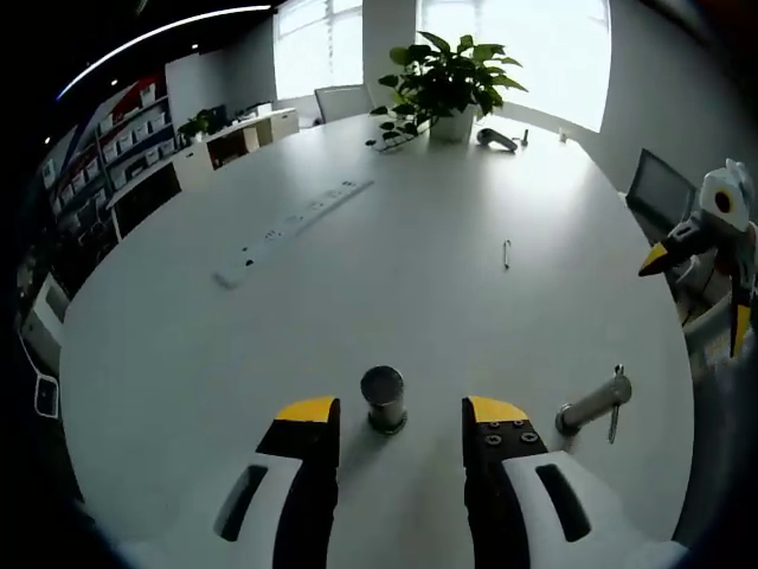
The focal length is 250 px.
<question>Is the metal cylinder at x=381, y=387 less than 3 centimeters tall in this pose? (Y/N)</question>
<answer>N</answer>
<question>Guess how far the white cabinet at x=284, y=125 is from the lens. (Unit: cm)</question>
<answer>221.1</answer>
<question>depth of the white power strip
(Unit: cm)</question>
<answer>24.8</answer>
